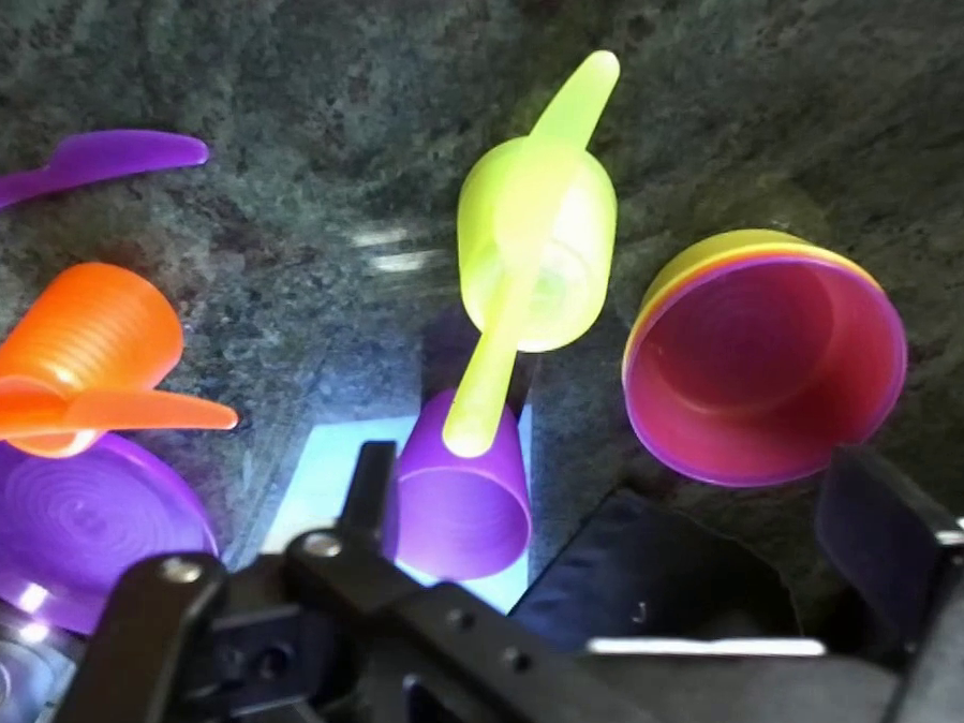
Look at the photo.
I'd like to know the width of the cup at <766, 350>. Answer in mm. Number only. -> 124
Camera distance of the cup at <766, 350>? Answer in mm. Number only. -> 392
